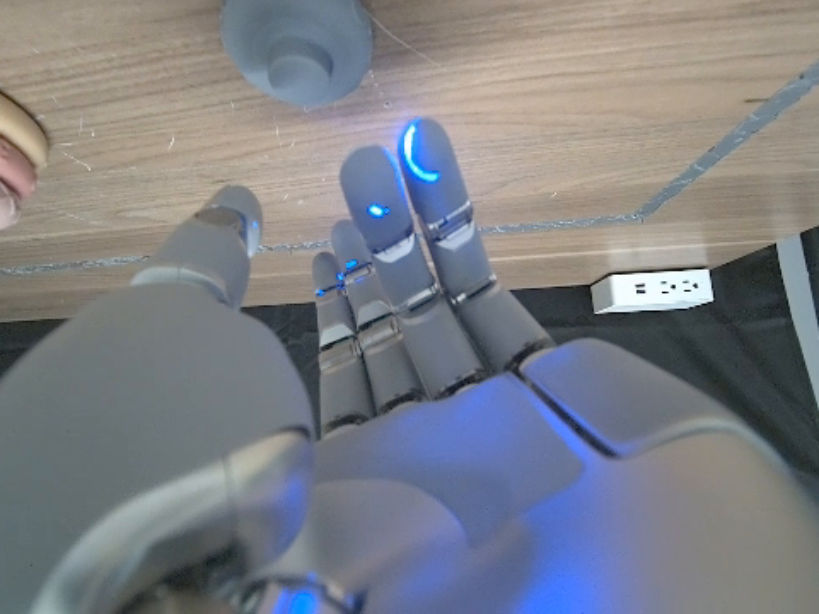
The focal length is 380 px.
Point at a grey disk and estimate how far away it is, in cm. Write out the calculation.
Location: (296, 41)
Opposite edges: (227, 53), (371, 53)
Span in pixels = 371 - 227 = 144 px
Real span ≈ 5.8 cm
Distance = focal length * real span / span in pixels = 380 * 5.8 / 144 = 15.3 cm
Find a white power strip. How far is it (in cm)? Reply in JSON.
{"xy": [657, 285], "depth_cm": 54.8}
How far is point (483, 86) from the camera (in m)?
0.199
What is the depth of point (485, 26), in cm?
16.6
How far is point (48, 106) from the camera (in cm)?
20.1
